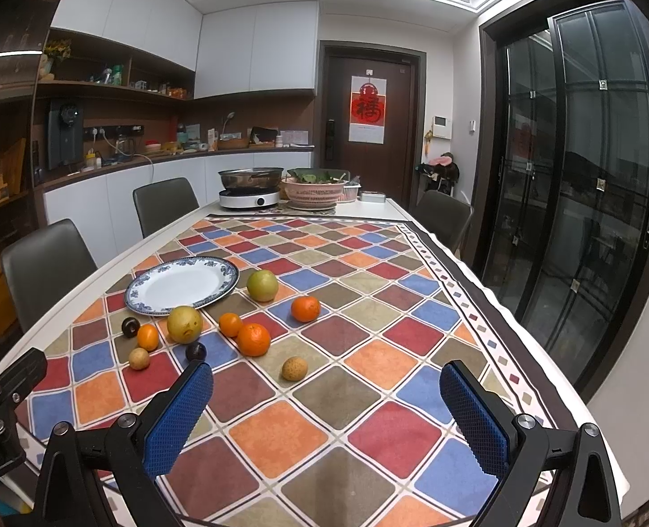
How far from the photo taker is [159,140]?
6.142 ft

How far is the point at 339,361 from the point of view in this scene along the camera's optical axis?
0.305 m

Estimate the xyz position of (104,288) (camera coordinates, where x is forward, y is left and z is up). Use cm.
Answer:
(42.4, 44.4, -4.2)

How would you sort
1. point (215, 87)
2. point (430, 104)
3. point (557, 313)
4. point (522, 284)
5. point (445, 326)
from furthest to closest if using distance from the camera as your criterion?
point (430, 104) → point (215, 87) → point (522, 284) → point (557, 313) → point (445, 326)

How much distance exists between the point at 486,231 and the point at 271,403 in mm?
2110

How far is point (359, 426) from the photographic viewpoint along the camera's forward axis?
0.727 feet

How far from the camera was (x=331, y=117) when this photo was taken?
91.52 inches

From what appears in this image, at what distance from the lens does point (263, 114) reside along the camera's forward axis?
2.134 metres

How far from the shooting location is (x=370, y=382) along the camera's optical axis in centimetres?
27.5

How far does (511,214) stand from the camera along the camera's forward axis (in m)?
1.562

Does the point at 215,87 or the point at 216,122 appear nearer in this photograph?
the point at 215,87

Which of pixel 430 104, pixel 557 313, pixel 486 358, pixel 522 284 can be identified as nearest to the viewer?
pixel 486 358

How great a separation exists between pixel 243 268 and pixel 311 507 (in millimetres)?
444

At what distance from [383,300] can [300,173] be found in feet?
2.664

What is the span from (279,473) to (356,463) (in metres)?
0.065

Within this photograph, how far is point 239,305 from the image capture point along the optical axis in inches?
15.99

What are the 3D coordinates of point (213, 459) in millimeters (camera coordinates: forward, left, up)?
(175, 95, -164)

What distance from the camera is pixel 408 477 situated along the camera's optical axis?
16.9cm

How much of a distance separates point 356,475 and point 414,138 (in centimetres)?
261.3

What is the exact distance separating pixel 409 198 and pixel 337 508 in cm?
259.8

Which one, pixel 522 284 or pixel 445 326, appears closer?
pixel 445 326

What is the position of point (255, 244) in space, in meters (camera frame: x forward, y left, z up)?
(0.653, 0.168, 0.046)

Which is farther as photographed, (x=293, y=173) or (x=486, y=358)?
(x=293, y=173)
